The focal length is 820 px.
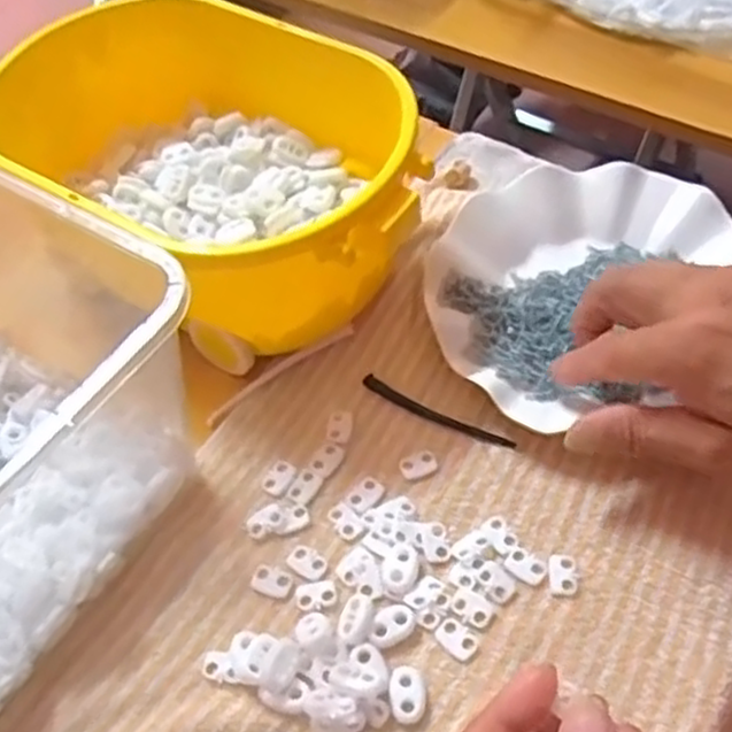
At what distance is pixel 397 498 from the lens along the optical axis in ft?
1.288

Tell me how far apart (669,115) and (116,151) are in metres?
0.367

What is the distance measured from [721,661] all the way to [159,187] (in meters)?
0.383

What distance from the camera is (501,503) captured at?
38.9cm

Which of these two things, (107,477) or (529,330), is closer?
(107,477)

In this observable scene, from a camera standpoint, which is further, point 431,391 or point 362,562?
point 431,391

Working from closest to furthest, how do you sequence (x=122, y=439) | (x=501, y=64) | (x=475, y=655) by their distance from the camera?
(x=475, y=655)
(x=122, y=439)
(x=501, y=64)

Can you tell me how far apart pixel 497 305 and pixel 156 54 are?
0.836 ft

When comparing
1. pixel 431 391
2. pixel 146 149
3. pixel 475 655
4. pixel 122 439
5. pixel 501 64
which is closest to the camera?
pixel 475 655

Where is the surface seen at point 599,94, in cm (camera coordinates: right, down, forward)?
(16.4, -19.0, 57.9)

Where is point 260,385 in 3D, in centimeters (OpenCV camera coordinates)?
(-5.7, 1.1, 44.2)

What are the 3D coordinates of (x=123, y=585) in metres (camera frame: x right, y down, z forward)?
(-0.112, 0.102, 0.376)

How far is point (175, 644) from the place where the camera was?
1.184 feet

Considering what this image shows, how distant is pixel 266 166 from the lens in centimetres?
48.4

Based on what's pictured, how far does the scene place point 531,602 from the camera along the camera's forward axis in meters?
0.361

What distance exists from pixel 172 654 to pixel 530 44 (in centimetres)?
49.1

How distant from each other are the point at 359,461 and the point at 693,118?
1.119 feet

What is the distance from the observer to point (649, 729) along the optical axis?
32.8 centimetres

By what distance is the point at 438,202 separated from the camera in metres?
0.511

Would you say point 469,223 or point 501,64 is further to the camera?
point 501,64

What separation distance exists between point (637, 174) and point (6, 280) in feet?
1.207

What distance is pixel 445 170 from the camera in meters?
0.517

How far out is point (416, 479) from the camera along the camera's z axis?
40.0cm
